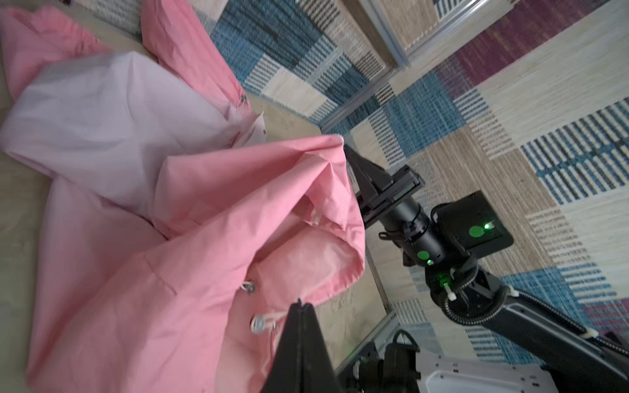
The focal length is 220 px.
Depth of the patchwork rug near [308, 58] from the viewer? Maybe 68.4 cm.
